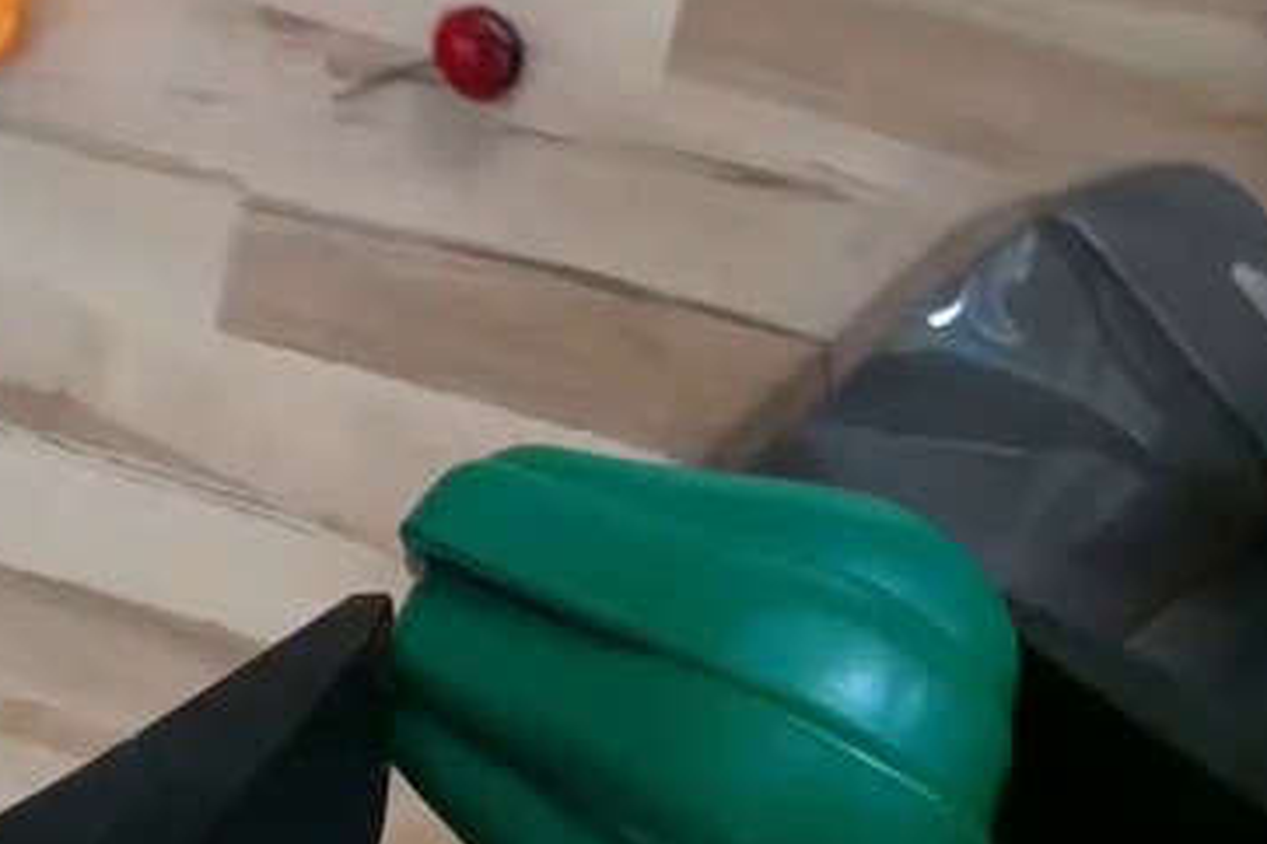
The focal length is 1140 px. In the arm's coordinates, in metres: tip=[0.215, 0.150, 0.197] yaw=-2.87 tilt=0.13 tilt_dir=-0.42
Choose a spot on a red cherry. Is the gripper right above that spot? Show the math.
Red cherry: pixel (474, 36)
Where the gripper would land: (694, 640)
Gap right in the image ≈ -0.058 m
Gap up in the image ≈ 0.069 m
Image right, in the arm's axes = (cos(yaw), sin(yaw)) = (cos(-2.87), sin(-2.87)) = (-0.963, -0.268)
Image up, in the arm's axes = (-sin(yaw), cos(yaw)) = (0.268, -0.963)
Move = gap right × image right + gap up × image up = -0.058 × (-0.963, -0.268) + 0.069 × (0.268, -0.963) = (0.074, -0.051) m
Goal = tip + move = (0.215, 0.150) + (0.074, -0.051) = (0.289, 0.099) m
Length of the move = √(0.074² + (-0.051)²) = 0.090 m
Lined up (within 0.02 m)? 0.090 ≥ 0.02, so no
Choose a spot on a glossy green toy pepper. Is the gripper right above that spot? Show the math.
Glossy green toy pepper: pixel (708, 649)
Where the gripper would land: (694, 640)
Gap right in the image ≈ 0.001 m
Gap up in the image ≈ 0.011 m
Image right, in the arm's axes = (cos(yaw), sin(yaw)) = (cos(-2.87), sin(-2.87)) = (-0.963, -0.268)
Image up, in the arm's axes = (-sin(yaw), cos(yaw)) = (0.268, -0.963)
Move = gap right × image right + gap up × image up = 0.001 × (-0.963, -0.268) + 0.011 × (0.268, -0.963) = (0.002, -0.011) m
Goal = tip + move = (0.215, 0.150) + (0.002, -0.011) = (0.217, 0.139) m
Length of the move = √(0.002² + (-0.011)²) = 0.011 m
Lined up (within 0.02 m)? 0.011 < 0.02, so yes
